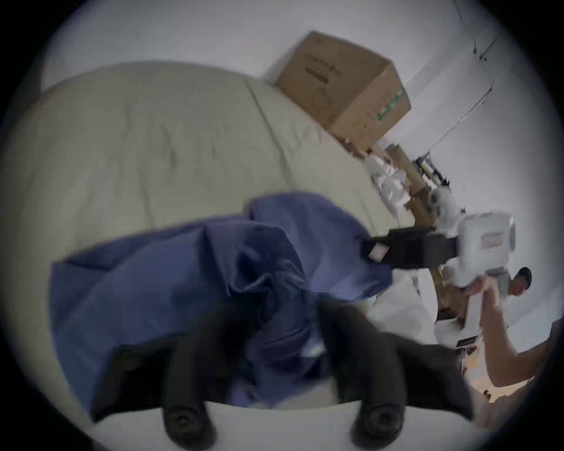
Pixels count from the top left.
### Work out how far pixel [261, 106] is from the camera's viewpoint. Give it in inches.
Pixel [261, 106] sits about 17.4 in away.

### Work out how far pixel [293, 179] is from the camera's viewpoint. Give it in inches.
Pixel [293, 179] sits about 11.6 in away.

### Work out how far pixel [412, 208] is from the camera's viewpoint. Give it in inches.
Pixel [412, 208] sits about 41.4 in away.

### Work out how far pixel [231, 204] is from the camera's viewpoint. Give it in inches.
Pixel [231, 204] sits about 7.8 in away.

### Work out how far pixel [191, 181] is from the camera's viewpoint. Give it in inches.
Pixel [191, 181] sits about 7.2 in away.

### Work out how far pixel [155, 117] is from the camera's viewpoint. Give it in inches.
Pixel [155, 117] sits about 7.8 in away.

